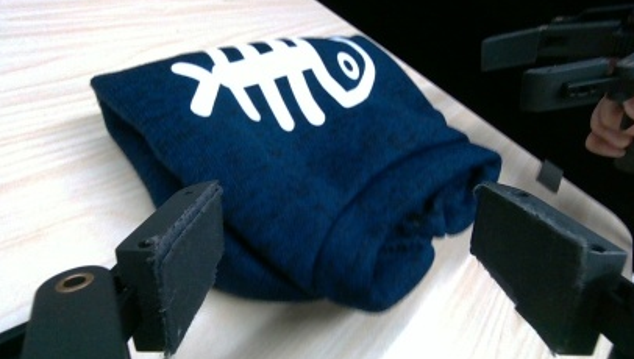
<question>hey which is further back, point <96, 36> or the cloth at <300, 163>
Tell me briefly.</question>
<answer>Measured from the camera, the farther of point <96, 36> and the cloth at <300, 163> is point <96, 36>.</answer>
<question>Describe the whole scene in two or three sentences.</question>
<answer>A folded dark blue fabric item with a white fish-skeleton print lies on a light wood-grain table. Black gripper jaws sit on either side at the bottom of the view. At the upper right, another dark gripper-like device and part of a person's hand appear against a black background.</answer>
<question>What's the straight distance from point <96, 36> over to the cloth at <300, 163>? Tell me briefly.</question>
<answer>The vector from point <96, 36> to the cloth at <300, 163> has a length of 18.5 centimeters.</answer>
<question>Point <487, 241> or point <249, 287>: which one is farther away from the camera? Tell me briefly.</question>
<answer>Out of point <487, 241> and point <249, 287>, the one further from the camera is point <249, 287>.</answer>
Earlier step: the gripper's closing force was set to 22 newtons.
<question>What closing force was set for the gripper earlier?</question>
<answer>The closing force was set to 22 newtons.</answer>
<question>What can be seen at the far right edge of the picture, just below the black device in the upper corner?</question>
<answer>Part of a person's hand</answer>
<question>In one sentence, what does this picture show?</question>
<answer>A gripper is positioned over a navy piece of fabric with a white fish-bone design, resting on a pale wooden surface.</answer>
